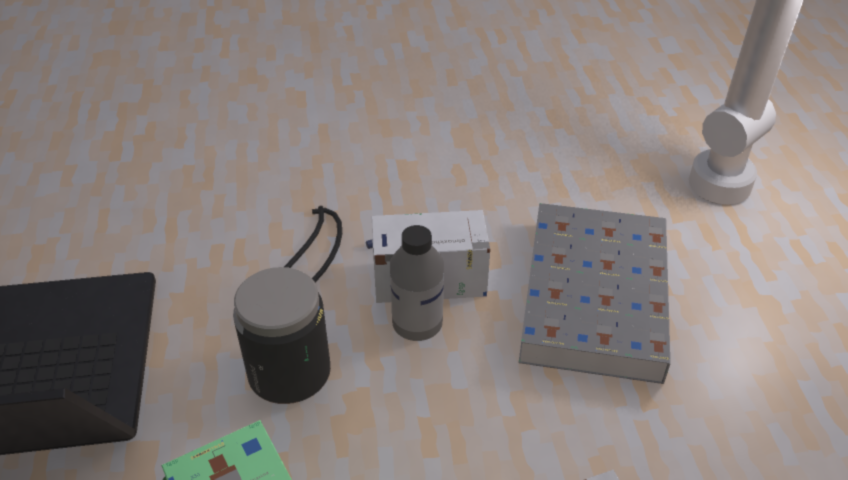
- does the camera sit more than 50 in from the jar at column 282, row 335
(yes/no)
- no
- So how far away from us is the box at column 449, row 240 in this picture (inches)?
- ~36.0 in
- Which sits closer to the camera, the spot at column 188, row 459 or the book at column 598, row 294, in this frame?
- the spot at column 188, row 459
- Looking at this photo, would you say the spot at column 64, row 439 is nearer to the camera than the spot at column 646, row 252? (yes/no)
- yes
